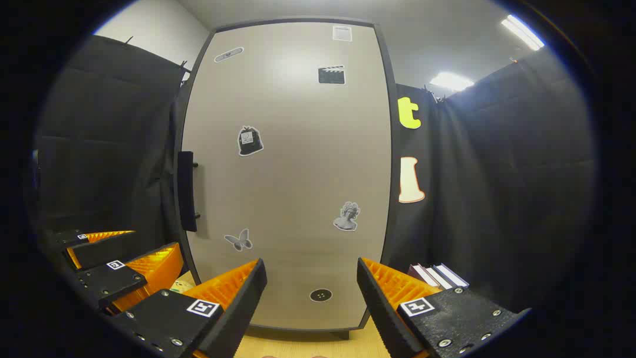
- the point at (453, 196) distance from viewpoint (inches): 31.4
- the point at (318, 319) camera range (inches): 11.9
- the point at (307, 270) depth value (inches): 11.4
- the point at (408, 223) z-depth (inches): 35.9
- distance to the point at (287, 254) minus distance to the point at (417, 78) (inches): -46.7
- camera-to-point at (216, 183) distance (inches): 11.0
